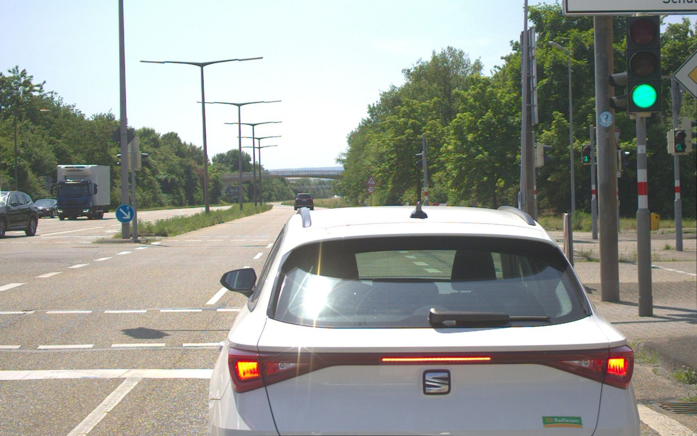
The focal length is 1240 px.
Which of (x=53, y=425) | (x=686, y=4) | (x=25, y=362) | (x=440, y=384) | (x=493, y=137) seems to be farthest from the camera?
(x=493, y=137)

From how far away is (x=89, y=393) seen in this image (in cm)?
939

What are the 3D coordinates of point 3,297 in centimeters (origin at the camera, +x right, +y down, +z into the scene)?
(-503, 122, 1824)

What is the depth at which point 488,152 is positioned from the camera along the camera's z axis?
2481 inches

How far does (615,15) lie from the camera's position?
16.3 meters

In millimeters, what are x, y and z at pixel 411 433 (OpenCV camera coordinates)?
(220, 742, 4227)

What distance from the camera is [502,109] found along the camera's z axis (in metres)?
63.9

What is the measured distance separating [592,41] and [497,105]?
20.8ft

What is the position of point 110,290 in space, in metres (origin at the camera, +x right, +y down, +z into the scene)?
(-3.69, 1.19, 19.49)

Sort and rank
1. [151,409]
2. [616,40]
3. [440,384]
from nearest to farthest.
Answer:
1. [440,384]
2. [151,409]
3. [616,40]

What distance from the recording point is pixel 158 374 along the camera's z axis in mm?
10433

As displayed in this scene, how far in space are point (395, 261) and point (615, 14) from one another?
40.8 ft

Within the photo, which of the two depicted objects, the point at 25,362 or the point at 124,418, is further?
the point at 25,362

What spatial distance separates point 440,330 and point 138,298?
14017mm

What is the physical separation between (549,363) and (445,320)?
1.30ft

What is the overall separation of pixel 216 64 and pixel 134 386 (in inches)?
2393

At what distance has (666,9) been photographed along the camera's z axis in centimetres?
1641

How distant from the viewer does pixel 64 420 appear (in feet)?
27.1

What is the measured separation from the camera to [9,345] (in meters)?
12.4

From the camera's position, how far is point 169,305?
16820 mm

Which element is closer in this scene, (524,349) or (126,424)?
(524,349)

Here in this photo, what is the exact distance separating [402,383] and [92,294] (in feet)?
49.4
